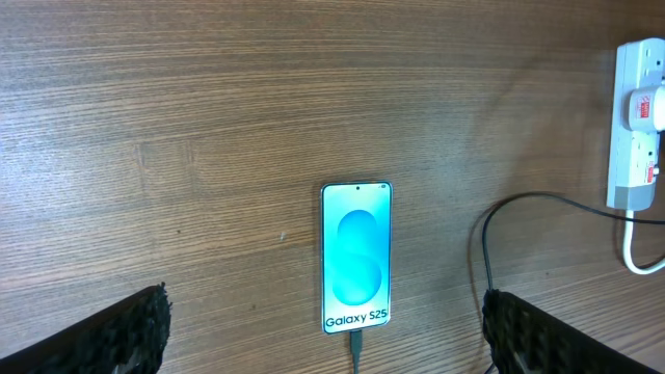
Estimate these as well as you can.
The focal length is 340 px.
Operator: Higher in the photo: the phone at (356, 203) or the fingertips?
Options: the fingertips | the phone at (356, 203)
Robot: the phone at (356, 203)
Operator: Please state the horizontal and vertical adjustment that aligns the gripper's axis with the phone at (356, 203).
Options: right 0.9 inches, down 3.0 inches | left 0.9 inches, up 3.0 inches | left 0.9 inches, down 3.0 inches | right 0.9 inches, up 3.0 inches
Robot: right 0.9 inches, down 3.0 inches
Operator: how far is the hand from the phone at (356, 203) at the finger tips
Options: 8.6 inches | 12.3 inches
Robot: 8.6 inches
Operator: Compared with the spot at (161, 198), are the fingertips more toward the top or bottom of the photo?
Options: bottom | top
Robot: bottom
